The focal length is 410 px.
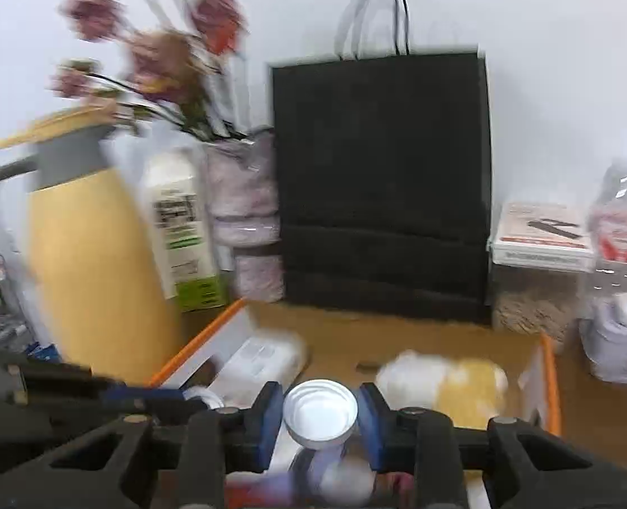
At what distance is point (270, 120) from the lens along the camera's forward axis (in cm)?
48.1

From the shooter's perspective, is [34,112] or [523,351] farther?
[34,112]

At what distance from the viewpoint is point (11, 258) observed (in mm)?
1374

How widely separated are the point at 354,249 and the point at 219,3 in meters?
0.31

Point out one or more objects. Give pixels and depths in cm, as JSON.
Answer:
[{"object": "white lid", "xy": [320, 411], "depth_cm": 13.1}]

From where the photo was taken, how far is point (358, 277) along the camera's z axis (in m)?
0.50

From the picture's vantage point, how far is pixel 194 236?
0.56 meters

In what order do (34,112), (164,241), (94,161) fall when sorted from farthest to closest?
1. (34,112)
2. (164,241)
3. (94,161)

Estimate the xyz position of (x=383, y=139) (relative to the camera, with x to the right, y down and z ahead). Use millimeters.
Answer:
(72, -119, 422)

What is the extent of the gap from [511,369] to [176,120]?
0.50 meters

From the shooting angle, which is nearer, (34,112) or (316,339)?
(316,339)

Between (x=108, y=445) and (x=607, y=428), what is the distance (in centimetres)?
40.6

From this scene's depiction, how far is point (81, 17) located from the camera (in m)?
0.38

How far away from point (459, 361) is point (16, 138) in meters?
0.46

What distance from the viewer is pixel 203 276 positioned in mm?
587

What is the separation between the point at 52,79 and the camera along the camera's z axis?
2.741ft

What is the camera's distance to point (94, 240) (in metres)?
0.34

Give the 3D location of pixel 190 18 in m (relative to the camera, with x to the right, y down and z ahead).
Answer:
(-0.131, -0.253, 0.386)
